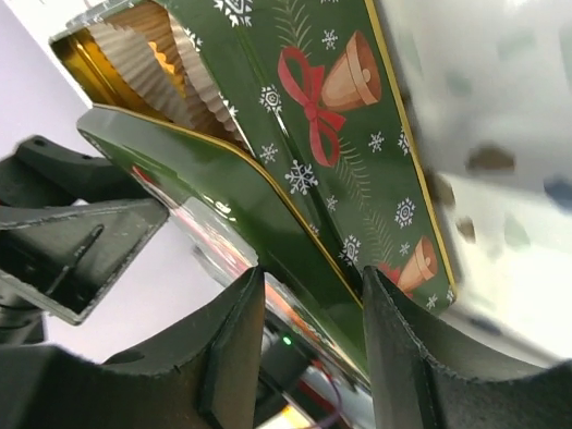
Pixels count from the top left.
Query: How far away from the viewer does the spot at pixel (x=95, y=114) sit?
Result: 0.218 meters
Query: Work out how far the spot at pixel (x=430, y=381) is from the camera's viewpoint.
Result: 0.059 meters
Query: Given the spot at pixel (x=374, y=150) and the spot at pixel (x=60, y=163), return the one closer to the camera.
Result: the spot at pixel (x=374, y=150)
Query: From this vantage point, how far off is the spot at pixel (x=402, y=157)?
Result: 0.146 meters
